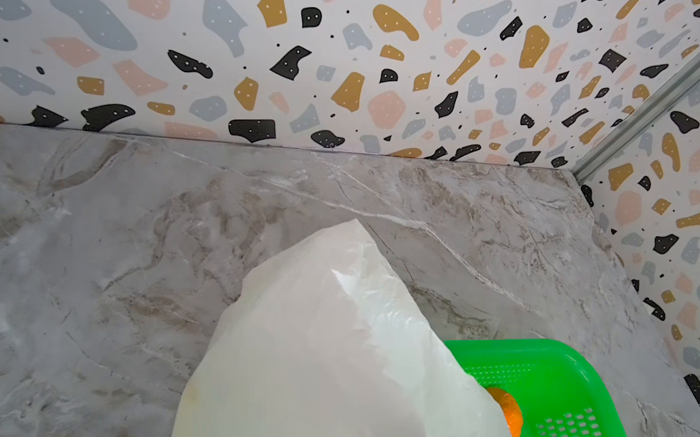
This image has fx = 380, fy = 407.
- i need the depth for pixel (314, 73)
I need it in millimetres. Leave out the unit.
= 457
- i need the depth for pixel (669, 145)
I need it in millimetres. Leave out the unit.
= 647
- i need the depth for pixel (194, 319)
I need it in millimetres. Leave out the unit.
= 357
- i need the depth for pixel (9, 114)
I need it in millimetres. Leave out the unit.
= 406
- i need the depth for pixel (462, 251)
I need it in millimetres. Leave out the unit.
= 527
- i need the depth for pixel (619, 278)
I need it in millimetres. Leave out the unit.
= 627
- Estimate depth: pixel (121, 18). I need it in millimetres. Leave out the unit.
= 366
